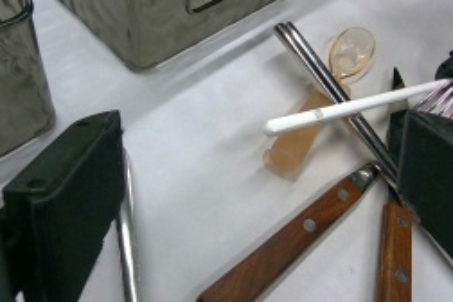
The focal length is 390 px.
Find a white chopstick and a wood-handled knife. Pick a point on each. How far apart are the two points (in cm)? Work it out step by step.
White chopstick: pixel (288, 123), depth ≈ 18.8 cm
Wood-handled knife: pixel (241, 286), depth ≈ 16.2 cm
Gap in the image plane ≈ 7.1 cm
Depth gap = 18.8 - 16.2 = 2.6 cm
Straight-line distance = √(gap in the image plane² + depth gap²) = √(7.1² + 2.6²) = 7.6 cm
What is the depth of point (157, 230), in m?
0.179
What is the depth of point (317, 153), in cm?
22.3
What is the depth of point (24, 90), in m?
0.167
